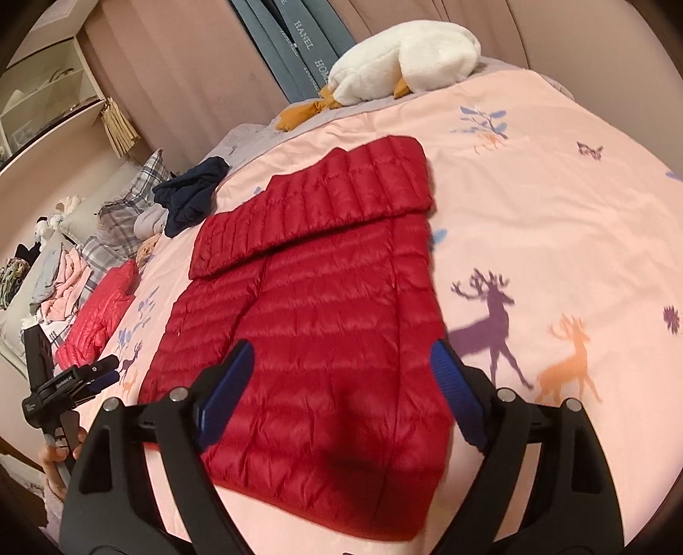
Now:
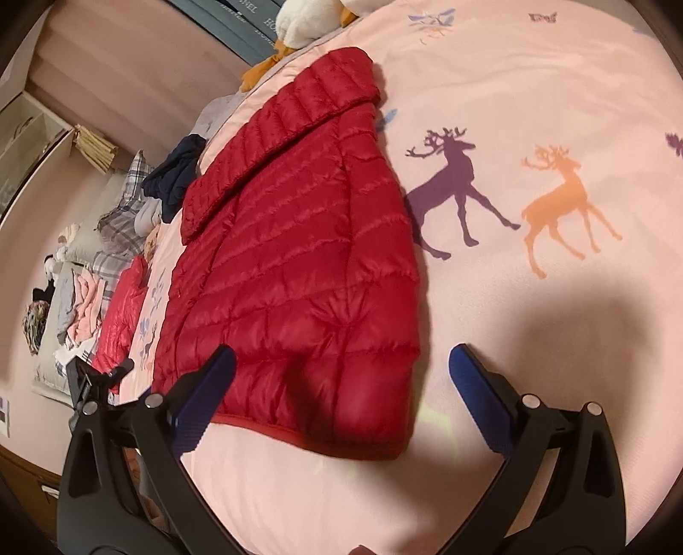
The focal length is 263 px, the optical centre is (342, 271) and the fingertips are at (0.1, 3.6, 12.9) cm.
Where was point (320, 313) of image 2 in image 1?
[371, 434]
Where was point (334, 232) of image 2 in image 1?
[383, 359]
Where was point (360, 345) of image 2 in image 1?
[403, 465]
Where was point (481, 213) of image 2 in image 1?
[508, 371]
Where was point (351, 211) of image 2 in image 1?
[400, 341]
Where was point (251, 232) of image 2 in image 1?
[287, 318]
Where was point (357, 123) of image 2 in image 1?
[413, 241]
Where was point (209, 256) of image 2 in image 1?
[229, 318]
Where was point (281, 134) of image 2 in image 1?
[328, 217]
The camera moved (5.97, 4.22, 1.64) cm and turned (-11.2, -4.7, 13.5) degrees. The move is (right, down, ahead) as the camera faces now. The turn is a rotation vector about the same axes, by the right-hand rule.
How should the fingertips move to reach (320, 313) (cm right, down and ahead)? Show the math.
In image 1: (371, 434)
Lens distortion: too large to triangulate
Depth by eye: about 13.4 cm
Right of the camera = (x - centre x) * depth / focal length = (320 - 342) * 13.4 / 263 = -1.1 cm
Down from the camera = (y - centre y) * depth / focal length = (313 - 271) * 13.4 / 263 = 2.1 cm
From the fingertips = (right, down, depth) - fingertips = (-1.1, 2.1, 13.4) - (0.1, 3.6, 12.9) = (-1.2, -1.5, 0.5) cm
Would the fingertips close on that exact spot? maybe
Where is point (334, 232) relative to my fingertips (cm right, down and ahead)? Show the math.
In image 1: (383, 359)
Lens distortion: small
Without the rotation = (383, 359) rotated by (11.2, 4.7, -13.5) degrees = (416, 292)
Parallax in x = 416 - 334 = 82 px
Pixels from centre = 416 - 342 = 74 px
Depth = (focal length * move right - pixels from centre * move ahead) / parallax = (263 * 5.97 - 74 * 1.64) / 82 = (1570.11 - 121.36) / 82 = 1448.75 / 82 = 17.7 cm
Right of the camera = (x - centre x) * depth / focal length = (334 - 342) * 17.7 / 263 = -0.5 cm
Down from the camera = (y - centre y) * depth / focal length = (232 - 271) * 17.7 / 263 = -2.6 cm
From the fingertips = (right, down, depth) - fingertips = (-0.5, -2.6, 17.7) - (0.1, 3.6, 12.9) = (-0.6, -6.2, 4.8) cm
Would the fingertips close on that exact spot? no
